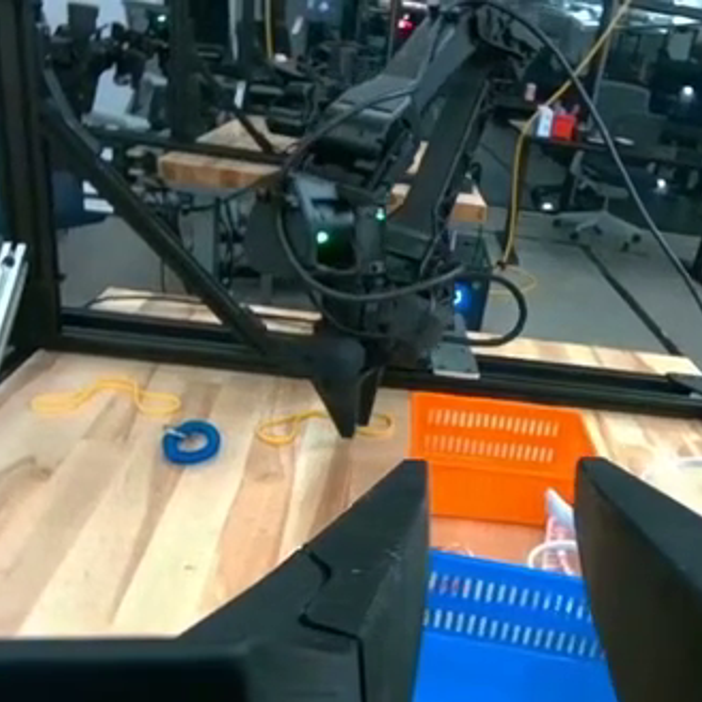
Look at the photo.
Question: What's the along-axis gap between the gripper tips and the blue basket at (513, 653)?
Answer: The blue basket at (513, 653): 24.7 cm.

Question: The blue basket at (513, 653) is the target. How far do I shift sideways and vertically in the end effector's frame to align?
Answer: Move 2.7 cm right and 25.1 cm down.

